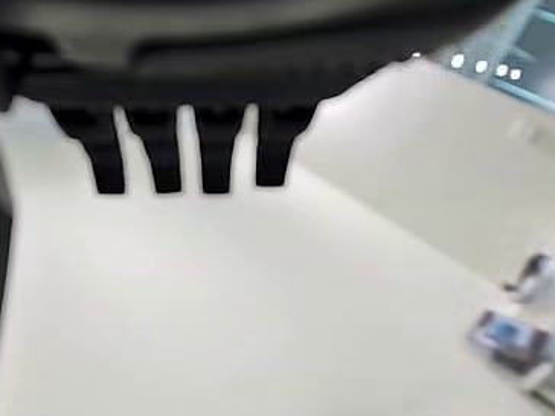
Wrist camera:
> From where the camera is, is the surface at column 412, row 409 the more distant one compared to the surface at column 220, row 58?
yep
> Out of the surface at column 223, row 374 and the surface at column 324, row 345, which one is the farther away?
surface at column 324, row 345
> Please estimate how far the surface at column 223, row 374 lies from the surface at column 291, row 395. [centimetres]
14.4
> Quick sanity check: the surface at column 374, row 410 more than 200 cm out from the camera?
nope
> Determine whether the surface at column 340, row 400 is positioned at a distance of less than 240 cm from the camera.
yep
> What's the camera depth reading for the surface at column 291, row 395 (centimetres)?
93.2
